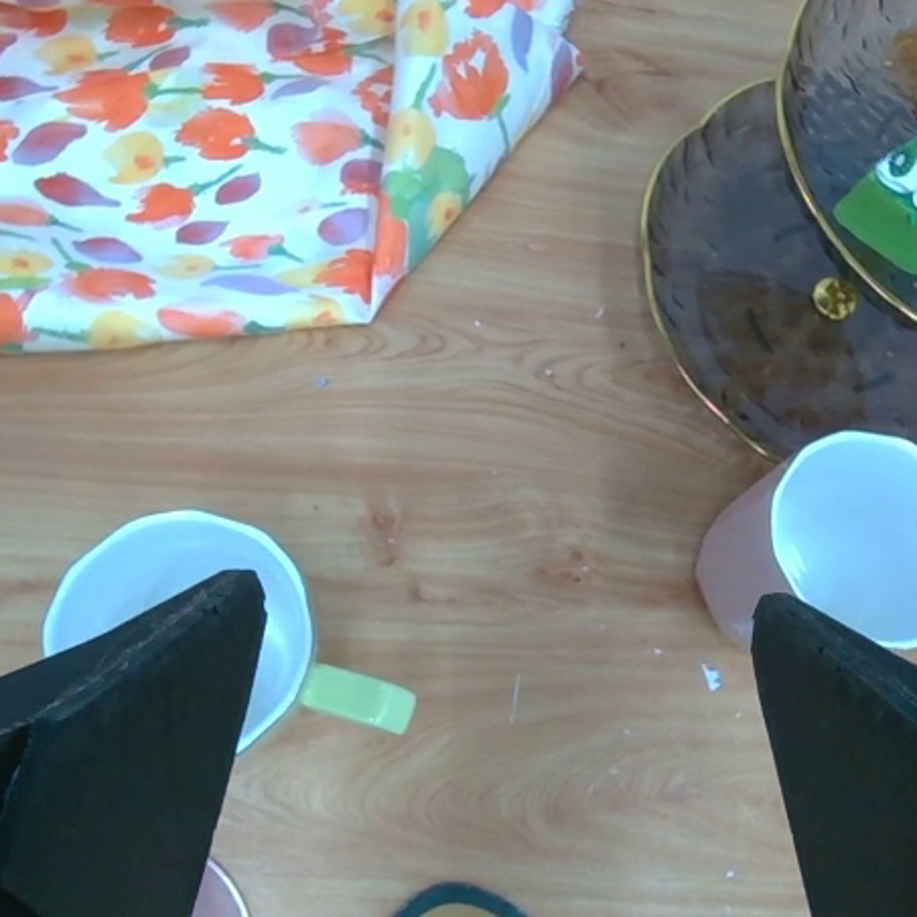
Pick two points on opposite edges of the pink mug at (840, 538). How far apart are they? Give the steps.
Real span: about 7.8 cm
Edge pixels: (793, 461), (908, 648)
Span in the image = sqrt((908 - 793)^2 + (648 - 461)^2) = 220 px
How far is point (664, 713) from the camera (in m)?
0.41
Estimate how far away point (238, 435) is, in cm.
41.1
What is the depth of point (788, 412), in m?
0.45
